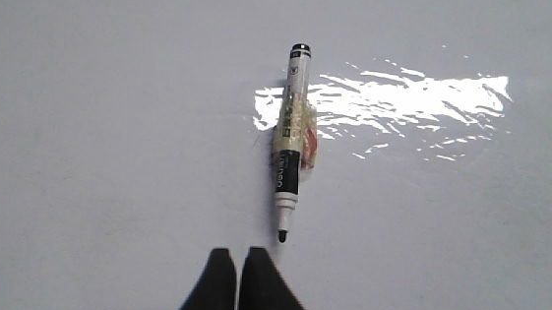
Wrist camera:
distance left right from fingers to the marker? right: 39 mm
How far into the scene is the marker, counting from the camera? roughly 313 mm
